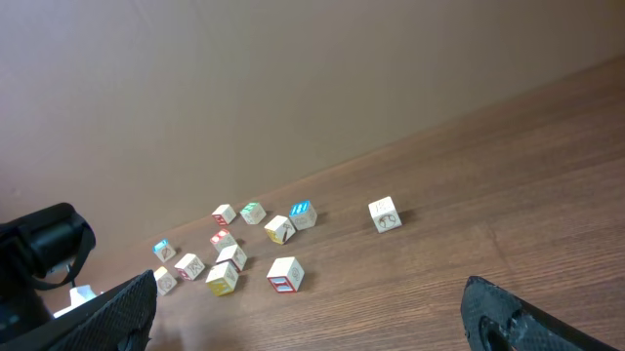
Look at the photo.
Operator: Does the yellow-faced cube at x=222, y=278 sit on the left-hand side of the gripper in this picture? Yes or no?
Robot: Yes.
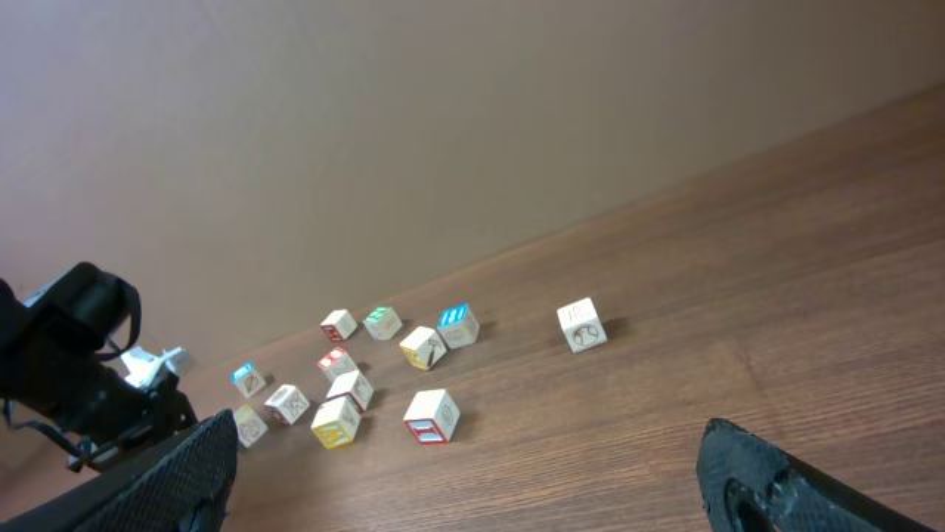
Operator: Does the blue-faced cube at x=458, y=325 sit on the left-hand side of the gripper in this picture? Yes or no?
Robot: Yes.
